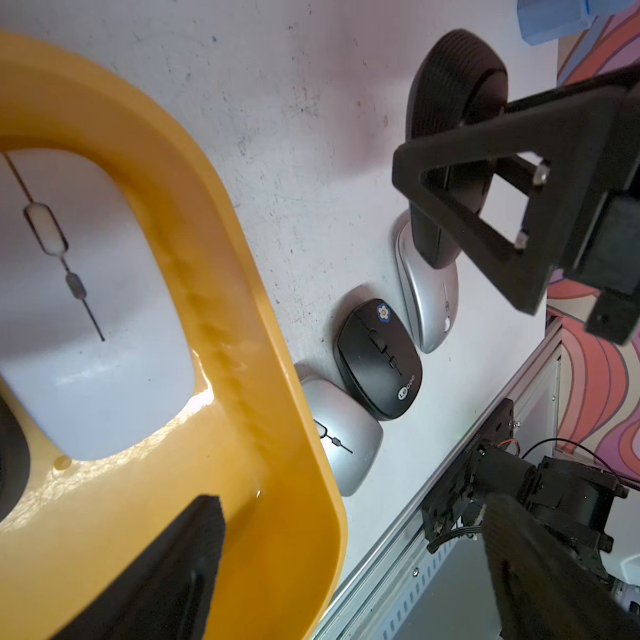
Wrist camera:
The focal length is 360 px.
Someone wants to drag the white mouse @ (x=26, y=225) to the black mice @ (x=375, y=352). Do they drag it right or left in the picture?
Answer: Right.
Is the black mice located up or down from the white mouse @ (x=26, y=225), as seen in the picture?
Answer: Down.
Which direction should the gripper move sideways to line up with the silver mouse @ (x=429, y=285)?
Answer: Right.
